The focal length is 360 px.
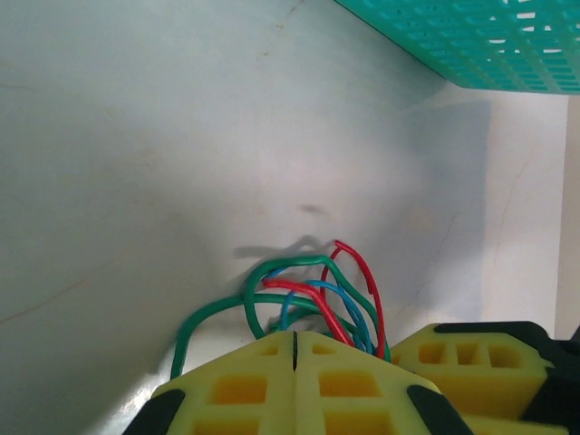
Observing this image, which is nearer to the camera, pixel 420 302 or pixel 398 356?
pixel 398 356

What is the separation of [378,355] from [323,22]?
0.413ft

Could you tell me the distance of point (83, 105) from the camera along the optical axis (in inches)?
3.03

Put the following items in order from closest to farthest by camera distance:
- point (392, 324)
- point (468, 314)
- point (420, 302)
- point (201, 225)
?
point (201, 225), point (392, 324), point (420, 302), point (468, 314)

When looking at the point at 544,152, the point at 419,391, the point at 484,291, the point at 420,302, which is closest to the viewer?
the point at 419,391

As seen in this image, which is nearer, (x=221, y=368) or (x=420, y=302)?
(x=221, y=368)

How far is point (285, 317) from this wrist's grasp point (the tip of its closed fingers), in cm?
2.8

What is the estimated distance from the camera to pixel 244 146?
108 millimetres

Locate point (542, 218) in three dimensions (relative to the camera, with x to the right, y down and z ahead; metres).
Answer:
(0.305, 0.002, 0.427)

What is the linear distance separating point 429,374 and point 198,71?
125 mm

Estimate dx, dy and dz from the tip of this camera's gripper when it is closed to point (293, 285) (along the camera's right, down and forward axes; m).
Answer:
(-0.001, -0.013, 0.020)

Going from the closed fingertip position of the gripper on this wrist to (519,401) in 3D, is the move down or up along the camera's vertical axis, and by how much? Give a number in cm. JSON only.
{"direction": "down", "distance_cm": 2.8}

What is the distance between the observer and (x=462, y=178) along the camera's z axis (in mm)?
236

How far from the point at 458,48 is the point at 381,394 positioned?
140 mm

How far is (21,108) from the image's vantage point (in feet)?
0.228

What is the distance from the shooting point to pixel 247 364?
73 mm

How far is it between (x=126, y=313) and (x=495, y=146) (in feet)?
0.961

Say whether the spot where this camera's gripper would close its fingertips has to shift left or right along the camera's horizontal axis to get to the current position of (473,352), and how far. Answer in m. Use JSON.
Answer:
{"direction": "right", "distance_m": 0.067}

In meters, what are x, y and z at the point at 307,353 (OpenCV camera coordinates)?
(0.004, 0.030, 0.077)

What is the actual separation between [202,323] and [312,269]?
0.047 m

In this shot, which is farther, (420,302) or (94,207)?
(420,302)

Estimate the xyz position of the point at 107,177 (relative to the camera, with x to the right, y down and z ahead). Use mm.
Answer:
(-42, -9, 81)

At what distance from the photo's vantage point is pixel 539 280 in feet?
1.423

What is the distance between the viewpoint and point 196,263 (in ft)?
0.325

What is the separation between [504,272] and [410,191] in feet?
0.648

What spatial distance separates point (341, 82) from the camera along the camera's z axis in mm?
139

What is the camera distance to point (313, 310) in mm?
134
